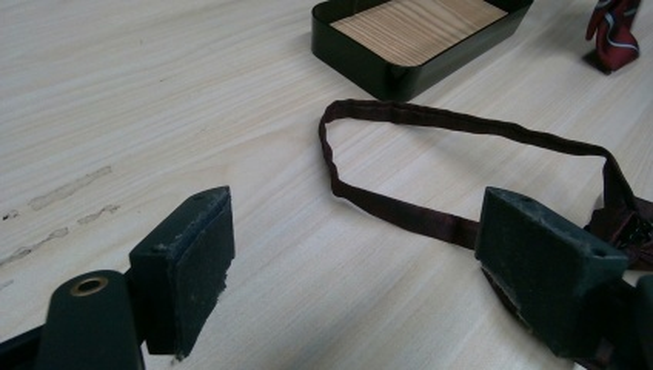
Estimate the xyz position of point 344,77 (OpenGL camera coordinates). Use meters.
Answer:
(0.013, 0.080, -0.249)

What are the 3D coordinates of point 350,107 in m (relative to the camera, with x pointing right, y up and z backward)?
(0.016, 0.051, -0.221)

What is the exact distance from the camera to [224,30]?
272 mm

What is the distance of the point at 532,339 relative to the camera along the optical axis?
0.148 m

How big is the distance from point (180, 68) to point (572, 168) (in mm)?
275

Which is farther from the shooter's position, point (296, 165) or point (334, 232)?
point (296, 165)

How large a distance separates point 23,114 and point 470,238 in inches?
10.45

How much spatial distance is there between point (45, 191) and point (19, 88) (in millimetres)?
92

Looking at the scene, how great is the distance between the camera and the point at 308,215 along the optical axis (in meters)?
0.176

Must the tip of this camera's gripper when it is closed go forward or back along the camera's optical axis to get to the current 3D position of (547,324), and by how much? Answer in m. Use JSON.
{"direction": "back", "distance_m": 0.042}

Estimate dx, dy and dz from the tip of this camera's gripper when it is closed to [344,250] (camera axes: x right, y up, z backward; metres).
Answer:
(-0.001, -0.025, -0.052)

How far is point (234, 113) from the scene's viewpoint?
0.216 m

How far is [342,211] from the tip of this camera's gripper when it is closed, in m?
0.066

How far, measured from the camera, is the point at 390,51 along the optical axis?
0.262 metres

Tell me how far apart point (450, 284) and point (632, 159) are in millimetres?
177

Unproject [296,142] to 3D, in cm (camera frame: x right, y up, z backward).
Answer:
(-1.9, 2.6, -20.6)

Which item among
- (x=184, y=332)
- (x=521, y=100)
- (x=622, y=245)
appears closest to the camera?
(x=184, y=332)

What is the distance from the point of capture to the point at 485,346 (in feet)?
0.476

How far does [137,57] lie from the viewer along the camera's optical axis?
241mm

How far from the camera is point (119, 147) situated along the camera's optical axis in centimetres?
19.1

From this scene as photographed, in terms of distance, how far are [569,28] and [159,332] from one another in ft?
1.408

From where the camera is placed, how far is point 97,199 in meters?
0.170

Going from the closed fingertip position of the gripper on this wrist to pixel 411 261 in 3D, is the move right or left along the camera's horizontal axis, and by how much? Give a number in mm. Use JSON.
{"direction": "right", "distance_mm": 33}

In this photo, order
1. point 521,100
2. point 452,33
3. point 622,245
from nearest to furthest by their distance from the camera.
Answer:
point 622,245 < point 521,100 < point 452,33

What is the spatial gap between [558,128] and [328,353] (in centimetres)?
22.4

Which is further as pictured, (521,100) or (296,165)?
(521,100)

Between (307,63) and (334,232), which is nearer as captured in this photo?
(334,232)
